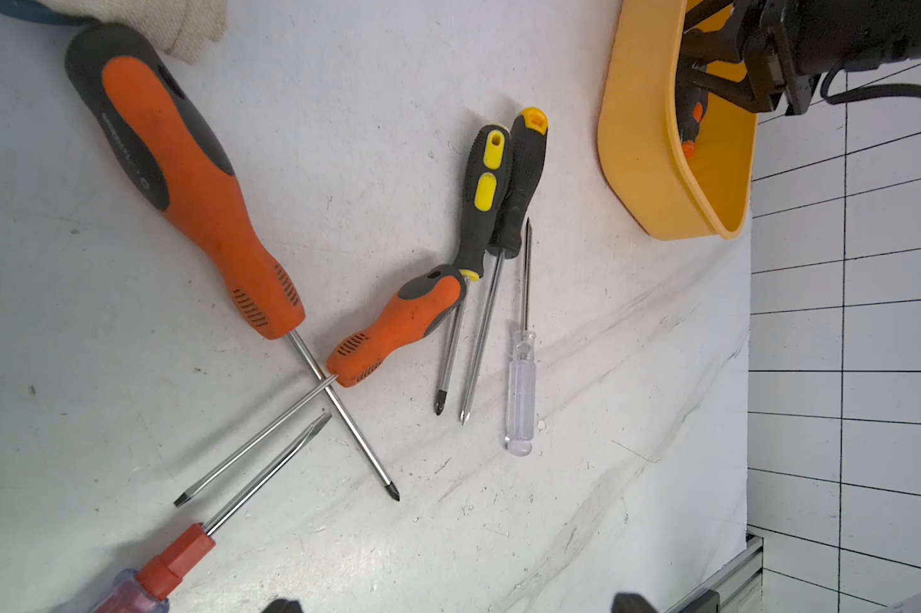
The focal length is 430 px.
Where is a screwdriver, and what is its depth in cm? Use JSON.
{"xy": [168, 150], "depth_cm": 13.3}
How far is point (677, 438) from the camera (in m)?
0.46
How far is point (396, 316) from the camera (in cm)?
20.1
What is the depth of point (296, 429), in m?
0.19
